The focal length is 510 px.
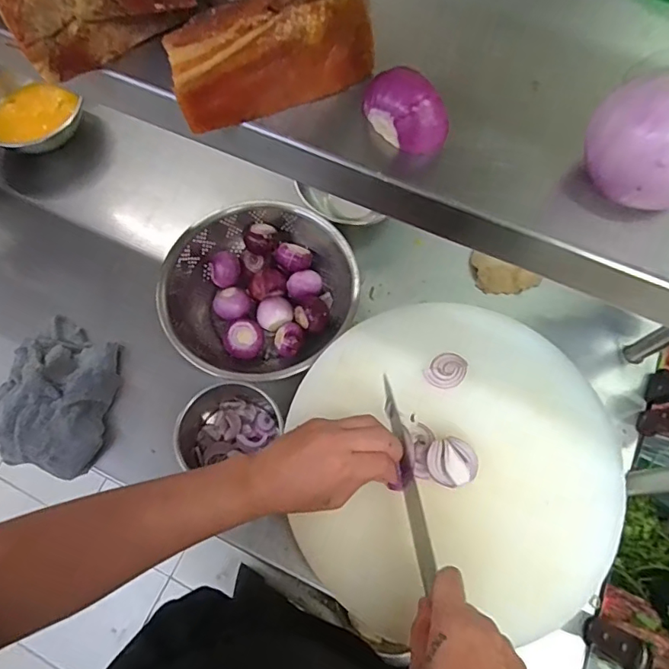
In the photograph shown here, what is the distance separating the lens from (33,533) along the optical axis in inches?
15.43

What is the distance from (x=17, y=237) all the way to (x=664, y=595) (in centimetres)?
128.3

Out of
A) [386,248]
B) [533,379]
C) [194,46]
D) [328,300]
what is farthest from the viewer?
[386,248]

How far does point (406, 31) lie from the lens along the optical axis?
0.340m

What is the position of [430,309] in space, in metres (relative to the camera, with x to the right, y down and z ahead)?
(0.116, -0.030, 0.616)

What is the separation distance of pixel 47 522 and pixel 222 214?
415 mm

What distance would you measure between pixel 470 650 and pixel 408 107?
1.271 feet

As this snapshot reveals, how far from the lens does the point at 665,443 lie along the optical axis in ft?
2.867

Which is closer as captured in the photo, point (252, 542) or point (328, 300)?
point (252, 542)

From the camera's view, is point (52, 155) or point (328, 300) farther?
point (52, 155)

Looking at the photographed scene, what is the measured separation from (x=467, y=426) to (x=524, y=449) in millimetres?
62

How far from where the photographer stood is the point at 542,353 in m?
0.580

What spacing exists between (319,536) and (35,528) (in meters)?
0.258

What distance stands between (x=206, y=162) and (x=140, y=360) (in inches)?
12.64

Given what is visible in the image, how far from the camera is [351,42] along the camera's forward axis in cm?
24.3

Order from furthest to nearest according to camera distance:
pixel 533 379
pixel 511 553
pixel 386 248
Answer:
1. pixel 386 248
2. pixel 533 379
3. pixel 511 553

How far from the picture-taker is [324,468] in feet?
1.551

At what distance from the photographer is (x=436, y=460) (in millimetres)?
534

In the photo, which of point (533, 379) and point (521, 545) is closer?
point (521, 545)

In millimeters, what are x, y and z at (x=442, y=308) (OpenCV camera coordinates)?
(130, -32, 615)

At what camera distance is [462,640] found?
39.9 centimetres

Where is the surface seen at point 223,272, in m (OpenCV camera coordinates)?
(-0.153, -0.086, 0.702)

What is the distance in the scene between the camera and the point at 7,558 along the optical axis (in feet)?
1.209
